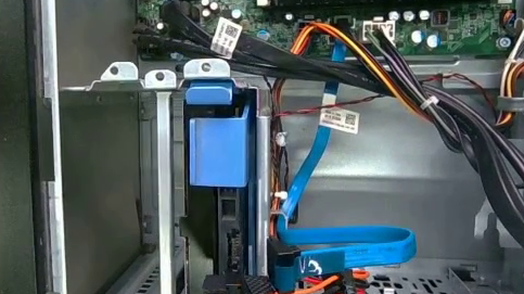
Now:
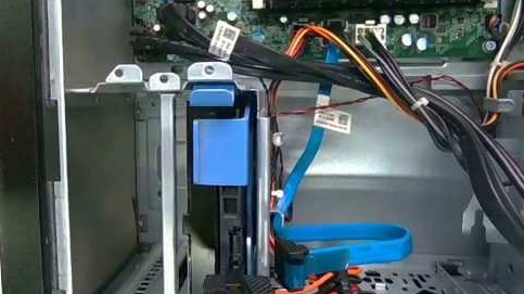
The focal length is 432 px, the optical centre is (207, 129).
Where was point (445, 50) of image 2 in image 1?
[457, 47]
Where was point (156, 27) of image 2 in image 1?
[160, 26]
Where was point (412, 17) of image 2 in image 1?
[423, 14]
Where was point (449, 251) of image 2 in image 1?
[461, 255]
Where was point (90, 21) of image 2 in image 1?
[90, 18]
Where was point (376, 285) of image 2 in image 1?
[385, 290]
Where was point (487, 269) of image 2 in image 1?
[502, 275]
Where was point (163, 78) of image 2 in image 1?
[159, 76]
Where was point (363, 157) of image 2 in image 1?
[372, 158]
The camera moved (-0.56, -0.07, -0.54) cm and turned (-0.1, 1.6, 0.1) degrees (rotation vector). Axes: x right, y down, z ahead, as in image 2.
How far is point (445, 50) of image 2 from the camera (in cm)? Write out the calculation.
In image 1: (457, 47)
Lens distortion: small
Without the rotation = (457, 47) rotated by (0.1, -1.6, -0.1) degrees = (441, 47)
Shift in x = 441 - 445 = -4 px, too small to triangulate
Depth by eye ~ 28.3 cm
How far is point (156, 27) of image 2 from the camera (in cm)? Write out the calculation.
In image 1: (160, 26)
Lens distortion: small
Without the rotation = (160, 26) rotated by (0.1, -1.6, -0.1) degrees = (148, 25)
Shift in x = 148 - 156 = -8 px, too small to triangulate
Depth by eye ~ 30.1 cm
